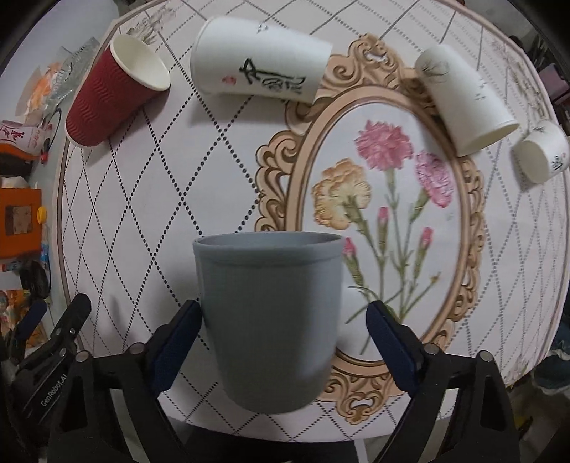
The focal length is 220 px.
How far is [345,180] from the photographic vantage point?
6.17 inches

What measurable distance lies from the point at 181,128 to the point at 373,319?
0.209m

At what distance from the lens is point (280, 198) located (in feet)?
0.535

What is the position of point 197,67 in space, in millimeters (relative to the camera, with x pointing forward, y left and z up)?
(104, 58, 117)

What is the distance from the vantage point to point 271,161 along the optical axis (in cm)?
16.1

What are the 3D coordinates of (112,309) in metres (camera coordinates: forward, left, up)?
(0.192, 0.202, -0.079)

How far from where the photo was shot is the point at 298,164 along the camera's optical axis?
0.521 feet

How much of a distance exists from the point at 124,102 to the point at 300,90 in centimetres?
15.3

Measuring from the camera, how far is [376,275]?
0.161m

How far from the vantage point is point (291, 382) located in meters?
0.095

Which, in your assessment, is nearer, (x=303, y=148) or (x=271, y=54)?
(x=271, y=54)

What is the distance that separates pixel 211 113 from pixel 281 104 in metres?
0.062

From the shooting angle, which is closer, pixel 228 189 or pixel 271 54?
pixel 271 54

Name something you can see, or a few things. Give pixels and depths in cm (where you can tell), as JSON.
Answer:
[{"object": "flowered desk", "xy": [221, 171], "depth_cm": 16.5}, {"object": "red ribbed cup", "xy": [106, 103]}, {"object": "grey cup", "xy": [268, 310], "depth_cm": 8.7}]

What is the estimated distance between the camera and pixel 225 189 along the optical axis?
166 millimetres

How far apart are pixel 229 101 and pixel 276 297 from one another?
168mm

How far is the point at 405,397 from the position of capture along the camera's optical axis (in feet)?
0.553

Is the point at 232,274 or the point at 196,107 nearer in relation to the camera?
the point at 232,274
